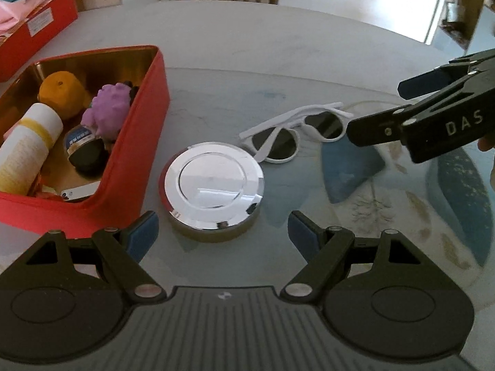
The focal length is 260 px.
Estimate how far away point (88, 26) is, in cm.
45.4
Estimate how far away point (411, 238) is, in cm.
16.5
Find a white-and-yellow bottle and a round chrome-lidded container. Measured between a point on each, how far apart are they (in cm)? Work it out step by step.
White-and-yellow bottle: at (23, 151), depth ≈ 17.1 cm
Round chrome-lidded container: at (214, 181), depth ≈ 17.8 cm
Gap in the image plane ≈ 16.5 cm
Depth gap = 17.8 - 17.1 = 0.7 cm
Total distance = sqrt(gap in the image plane^2 + depth gap^2) = sqrt(16.5^2 + 0.7^2) = 16.5 cm
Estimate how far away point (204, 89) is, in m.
0.29
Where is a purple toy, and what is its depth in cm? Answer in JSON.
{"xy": [110, 112], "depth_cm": 19.3}
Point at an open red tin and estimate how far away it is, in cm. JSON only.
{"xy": [144, 144], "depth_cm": 19.5}
